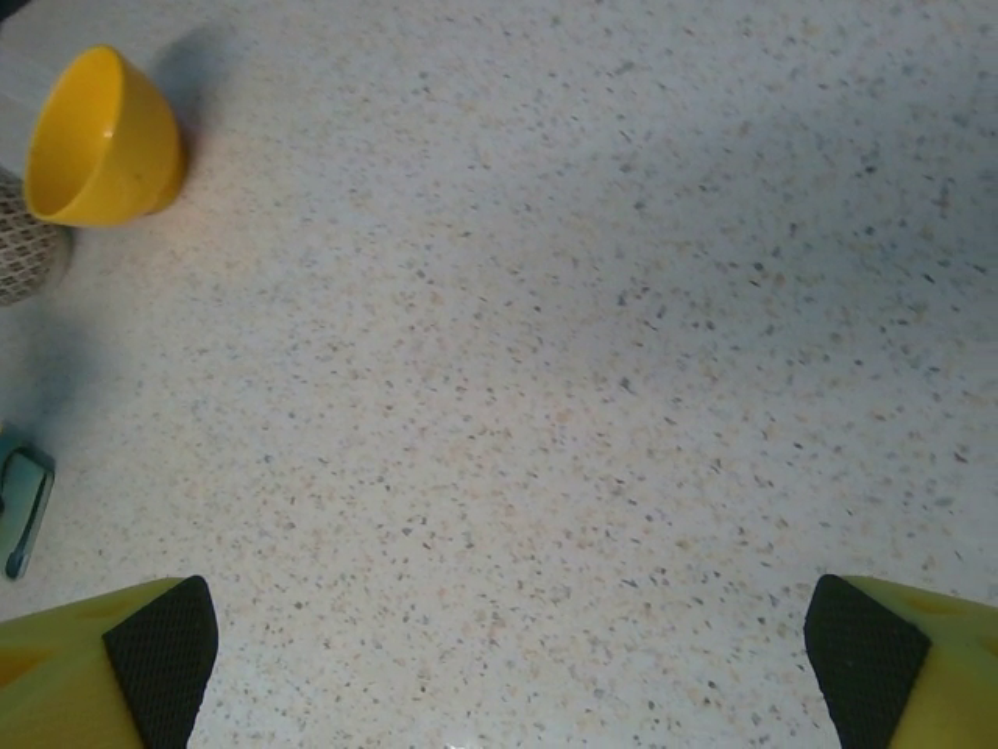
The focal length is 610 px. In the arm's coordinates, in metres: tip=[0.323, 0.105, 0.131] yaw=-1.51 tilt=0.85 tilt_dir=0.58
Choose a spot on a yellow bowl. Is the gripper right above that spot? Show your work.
Yellow bowl: at (105, 156)
Going straight down, the gripper lands at: (698, 570)
Offset right in the image: about -0.288 m
Offset up in the image: about 0.218 m
Image right, in the arm's axes = (cos(yaw), sin(yaw)) = (cos(-1.51), sin(-1.51)) = (0.061, -0.998)
Image up, in the arm's axes = (-sin(yaw), cos(yaw)) = (0.998, 0.061)
Move = offset right * image right + offset up * image up = -0.288 * (0.061, -0.998) + 0.218 * (0.998, 0.061) = (0.200, 0.301) m
Goal = tip + move = (0.323, 0.105) + (0.200, 0.301) = (0.523, 0.406) m
Length of the move = sqrt(0.200^2 + 0.301^2) = 0.361 m
Lined up (within 0.02 m)? 0.361 >= 0.02, so no
